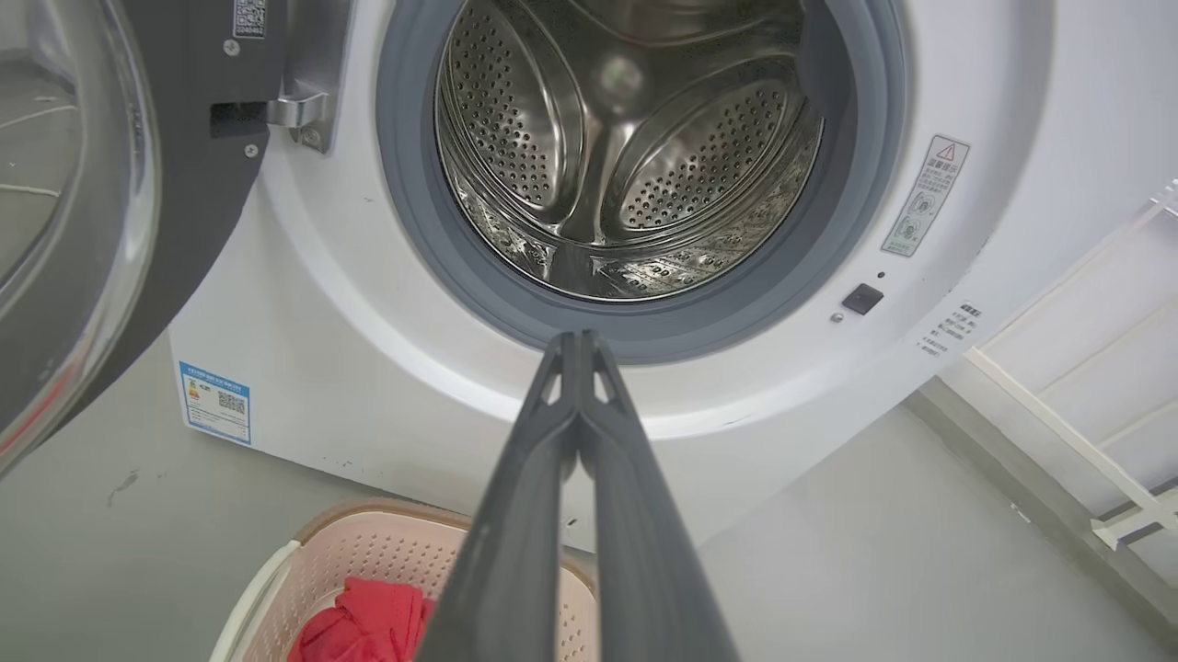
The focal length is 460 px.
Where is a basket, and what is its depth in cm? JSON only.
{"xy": [378, 539], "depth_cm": 42.2}
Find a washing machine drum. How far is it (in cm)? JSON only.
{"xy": [628, 139], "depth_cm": 65.3}
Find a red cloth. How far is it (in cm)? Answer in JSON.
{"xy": [365, 631], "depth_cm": 39.3}
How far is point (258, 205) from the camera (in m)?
0.316
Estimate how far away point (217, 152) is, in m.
0.234
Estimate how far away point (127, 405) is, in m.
0.492
